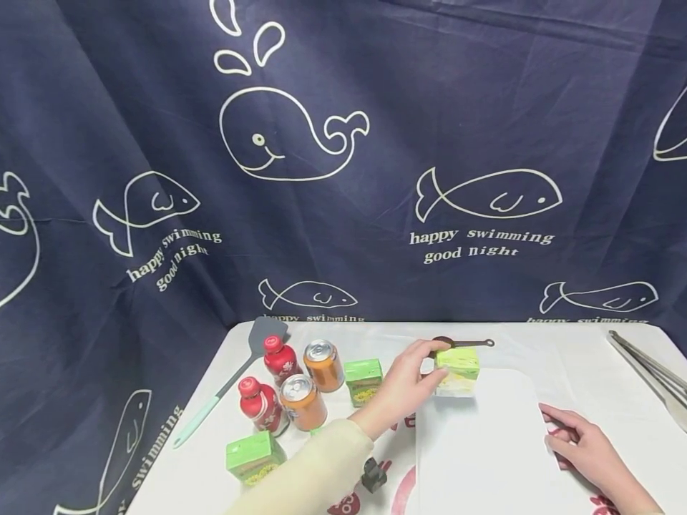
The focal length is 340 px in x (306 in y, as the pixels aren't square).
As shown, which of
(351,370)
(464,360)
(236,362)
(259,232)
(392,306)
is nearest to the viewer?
(464,360)

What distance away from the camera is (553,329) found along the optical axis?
0.715 metres

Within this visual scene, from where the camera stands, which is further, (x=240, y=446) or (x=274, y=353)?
(x=274, y=353)

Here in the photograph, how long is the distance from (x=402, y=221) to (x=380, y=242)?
0.195 feet

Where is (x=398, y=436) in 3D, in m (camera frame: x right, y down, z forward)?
(0.097, 0.351, 0.586)

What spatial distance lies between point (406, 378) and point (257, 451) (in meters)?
0.255

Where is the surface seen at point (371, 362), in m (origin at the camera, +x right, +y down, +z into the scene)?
(0.051, 0.210, 0.606)

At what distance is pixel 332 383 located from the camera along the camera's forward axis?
0.678 m

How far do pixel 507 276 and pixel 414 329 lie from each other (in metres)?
0.251

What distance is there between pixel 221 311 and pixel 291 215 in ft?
1.269

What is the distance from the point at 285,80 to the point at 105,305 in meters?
0.446

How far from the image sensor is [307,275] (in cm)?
72.6

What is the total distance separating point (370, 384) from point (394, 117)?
488mm

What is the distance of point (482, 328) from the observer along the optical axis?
746mm

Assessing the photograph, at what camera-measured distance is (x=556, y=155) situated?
45.5cm

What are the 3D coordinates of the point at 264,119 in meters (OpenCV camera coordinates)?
(-0.111, -0.219, 0.495)

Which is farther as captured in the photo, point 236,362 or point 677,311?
point 236,362

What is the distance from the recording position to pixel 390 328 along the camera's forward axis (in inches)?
31.10

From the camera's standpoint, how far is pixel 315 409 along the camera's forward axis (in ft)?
2.012

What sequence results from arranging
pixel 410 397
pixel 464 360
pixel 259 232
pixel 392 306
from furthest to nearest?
pixel 392 306 → pixel 259 232 → pixel 464 360 → pixel 410 397

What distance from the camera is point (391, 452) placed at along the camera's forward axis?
1.869 feet

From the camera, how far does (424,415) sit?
592mm

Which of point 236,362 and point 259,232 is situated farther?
point 236,362
